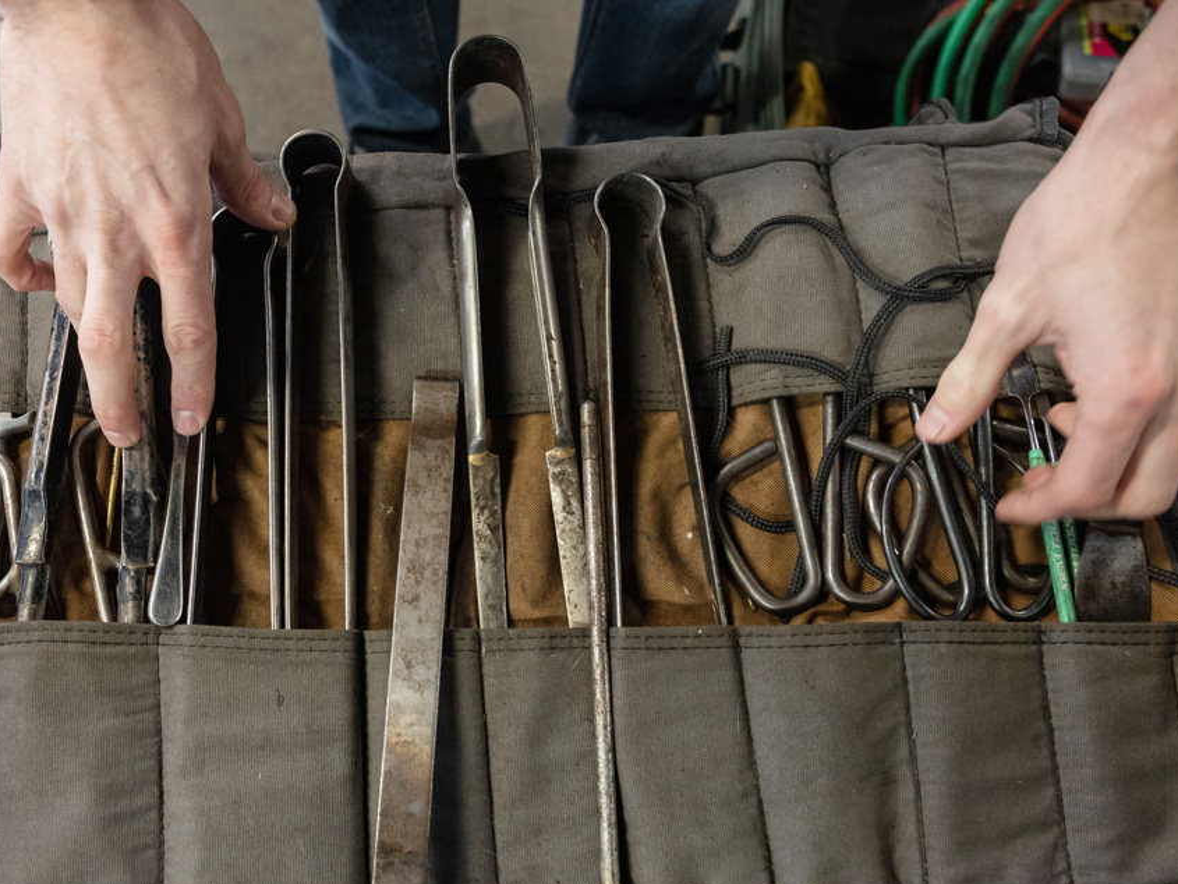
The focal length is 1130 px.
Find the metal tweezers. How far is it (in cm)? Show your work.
Location: (558, 392)
Endpoints: (483, 35), (573, 623)
Size in the image = √((573 - 483)² + (623 - 35)²) = 595 px
True size ≈ 27.0 cm
Distance = focal length · true size / size in the image = 1130 · 27.0 / 595 = 51.3 cm
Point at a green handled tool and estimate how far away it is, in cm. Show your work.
Location: (1050, 530)
Endpoints: (1019, 356), (1072, 619)
Size in the image = √((1072 - 1019)² + (619 - 356)²) = 268 px
True size ≈ 12.1 cm
Distance = focal length · true size / size in the image = 1130 · 12.1 / 268 = 51.0 cm
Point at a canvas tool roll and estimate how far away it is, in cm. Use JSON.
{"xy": [707, 715], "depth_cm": 48.2}
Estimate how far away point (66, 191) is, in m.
0.441
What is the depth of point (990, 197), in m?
0.550
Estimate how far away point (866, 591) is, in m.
0.518
